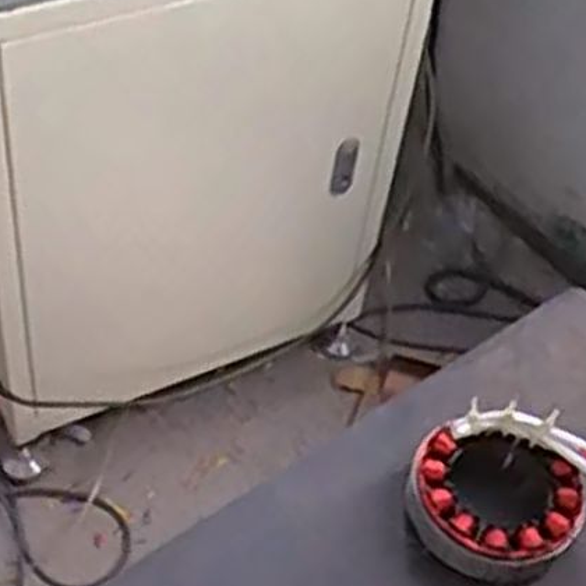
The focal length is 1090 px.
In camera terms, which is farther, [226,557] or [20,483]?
[20,483]

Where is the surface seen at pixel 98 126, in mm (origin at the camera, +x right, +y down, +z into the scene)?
(-203, -173, 1128)

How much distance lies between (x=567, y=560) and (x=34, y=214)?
755 millimetres

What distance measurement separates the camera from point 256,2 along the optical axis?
3.683ft

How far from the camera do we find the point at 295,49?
3.919ft

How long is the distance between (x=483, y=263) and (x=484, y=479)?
1.229 metres

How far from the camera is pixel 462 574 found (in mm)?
557

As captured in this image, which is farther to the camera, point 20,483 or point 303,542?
point 20,483

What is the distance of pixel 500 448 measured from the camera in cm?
59.9

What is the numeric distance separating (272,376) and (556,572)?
41.39 inches

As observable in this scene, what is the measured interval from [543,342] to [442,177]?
1.270 metres

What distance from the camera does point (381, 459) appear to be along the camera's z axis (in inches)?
23.67

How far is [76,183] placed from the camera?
1161 millimetres

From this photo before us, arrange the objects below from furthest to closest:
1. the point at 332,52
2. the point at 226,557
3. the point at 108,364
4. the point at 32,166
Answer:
1. the point at 108,364
2. the point at 332,52
3. the point at 32,166
4. the point at 226,557

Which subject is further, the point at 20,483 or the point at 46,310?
the point at 20,483

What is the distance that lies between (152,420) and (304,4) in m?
0.619

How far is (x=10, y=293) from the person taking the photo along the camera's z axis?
122.5cm

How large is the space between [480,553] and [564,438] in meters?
0.077

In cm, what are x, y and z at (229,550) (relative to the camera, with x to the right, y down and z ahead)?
(-3.2, 13.0, 54.5)

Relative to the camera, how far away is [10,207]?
44.61 inches

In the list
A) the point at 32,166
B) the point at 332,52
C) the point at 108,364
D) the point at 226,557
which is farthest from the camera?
the point at 108,364

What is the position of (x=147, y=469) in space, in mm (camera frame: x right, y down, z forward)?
(-205, 248, 1512)

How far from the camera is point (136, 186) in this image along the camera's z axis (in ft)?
3.999
